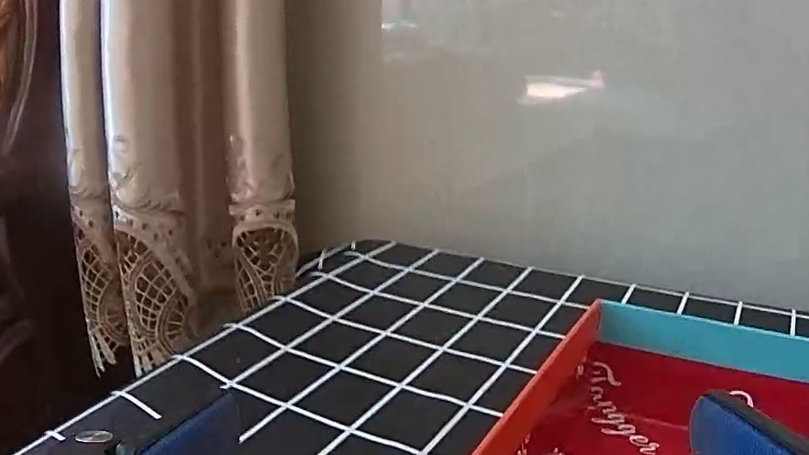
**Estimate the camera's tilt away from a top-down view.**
72°

